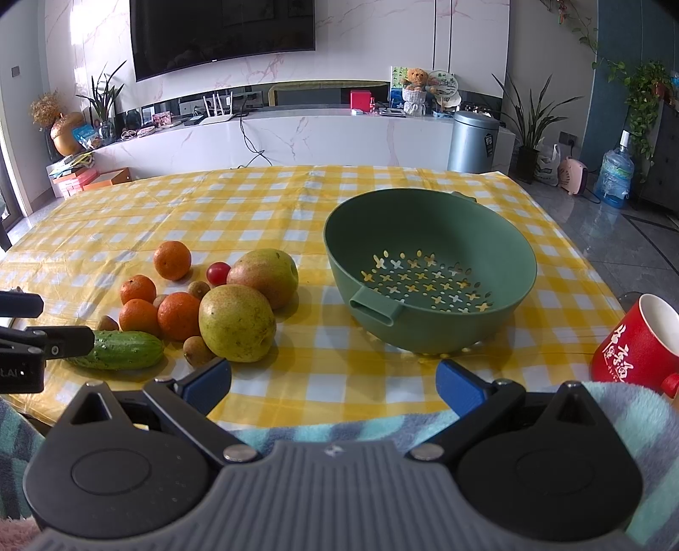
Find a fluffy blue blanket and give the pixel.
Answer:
[637,416]

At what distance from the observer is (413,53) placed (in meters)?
1.488

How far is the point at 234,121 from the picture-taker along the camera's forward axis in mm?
1587

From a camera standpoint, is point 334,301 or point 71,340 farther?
point 334,301

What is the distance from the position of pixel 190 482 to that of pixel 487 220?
0.346m

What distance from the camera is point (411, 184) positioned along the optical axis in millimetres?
555

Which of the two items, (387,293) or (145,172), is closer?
(387,293)

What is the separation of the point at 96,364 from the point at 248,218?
305 millimetres

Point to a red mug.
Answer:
[641, 343]

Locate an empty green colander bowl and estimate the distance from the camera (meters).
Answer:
(429, 271), 0.358 meters

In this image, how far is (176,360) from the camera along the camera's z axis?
0.264 meters

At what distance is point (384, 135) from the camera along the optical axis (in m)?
1.631

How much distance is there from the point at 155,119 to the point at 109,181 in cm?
56.3

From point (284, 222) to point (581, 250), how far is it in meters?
1.403

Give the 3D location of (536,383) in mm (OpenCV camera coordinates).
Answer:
(179, 87, 232)

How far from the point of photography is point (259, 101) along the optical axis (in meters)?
1.740

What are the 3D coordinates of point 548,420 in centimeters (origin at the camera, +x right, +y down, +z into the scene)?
(5.5, 3.5, 6.2)

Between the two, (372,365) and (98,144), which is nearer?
(372,365)

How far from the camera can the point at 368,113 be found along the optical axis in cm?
159.7

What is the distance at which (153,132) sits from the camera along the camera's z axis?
1646mm
